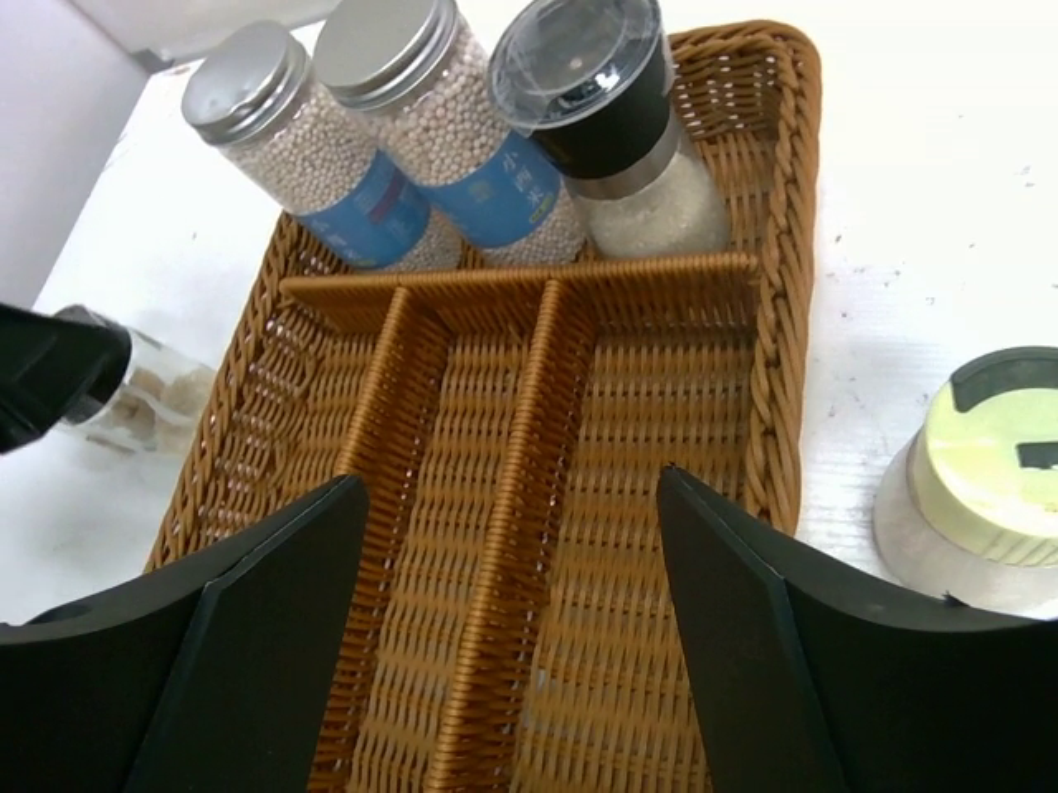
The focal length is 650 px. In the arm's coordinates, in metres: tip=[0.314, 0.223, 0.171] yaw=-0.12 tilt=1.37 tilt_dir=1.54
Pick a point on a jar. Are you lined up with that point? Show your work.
Jar: pixel (258, 106)
Spot straight below the gripper: (671, 594)
Error right in the picture: about -0.108 m
Error up in the picture: about 0.176 m
Picture right, in the arm's axes = (cos(yaw), sin(yaw)) = (cos(-0.12), sin(-0.12)) = (0.993, -0.120)
Picture up, in the arm's axes = (-sin(yaw), cos(yaw)) = (0.120, 0.993)
Move = error right * picture right + error up * picture up = -0.108 * (0.993, -0.120) + 0.176 * (0.120, 0.993) = (-0.086, 0.188) m
Goal = tip + move = (0.314, 0.223) + (-0.086, 0.188) = (0.228, 0.411) m
Length of the move = sqrt((-0.086)^2 + 0.188^2) = 0.207 m
Lined up (within 0.02 m)? 0.207 >= 0.02, so no
